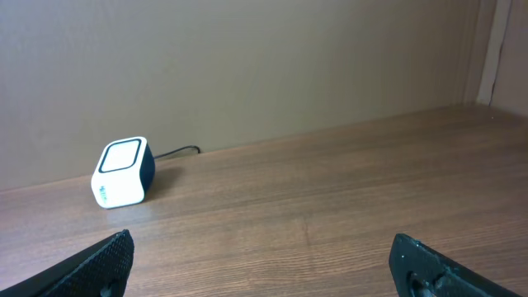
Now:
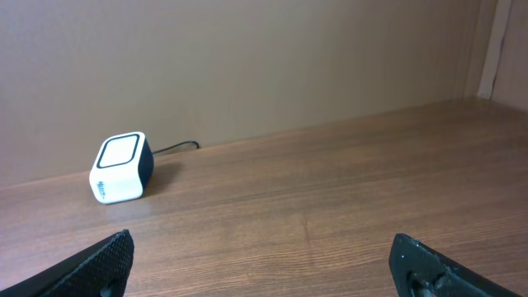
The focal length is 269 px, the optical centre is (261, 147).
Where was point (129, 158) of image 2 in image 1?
[131, 163]
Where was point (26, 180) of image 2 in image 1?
[28, 184]
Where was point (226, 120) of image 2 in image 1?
[227, 125]
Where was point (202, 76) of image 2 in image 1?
[204, 81]
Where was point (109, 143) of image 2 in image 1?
[111, 147]
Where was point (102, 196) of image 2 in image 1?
[104, 201]
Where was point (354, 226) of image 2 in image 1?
[354, 231]
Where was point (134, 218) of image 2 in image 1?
[135, 222]
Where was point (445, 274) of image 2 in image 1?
on the gripper
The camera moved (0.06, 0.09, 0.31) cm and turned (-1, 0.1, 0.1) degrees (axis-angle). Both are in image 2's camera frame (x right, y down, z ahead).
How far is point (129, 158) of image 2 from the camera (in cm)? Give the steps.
Match in image 1: (131, 163)
Lens distortion: small
Corrected for the turn = (131, 163) rotated by (1, -0.1, -0.1) degrees = (131, 159)
Parallax in x = 131 - 129 = 2 px, too small to triangulate
Depth ≈ 48.8 cm
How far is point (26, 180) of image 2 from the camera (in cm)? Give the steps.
Match in image 1: (28, 184)
Lens distortion: small
Corrected for the turn = (28, 184) rotated by (1, -0.1, -0.1) degrees = (28, 180)
Parallax in x = 28 - 26 = 2 px, too small to triangulate
Depth ≈ 64.3 cm
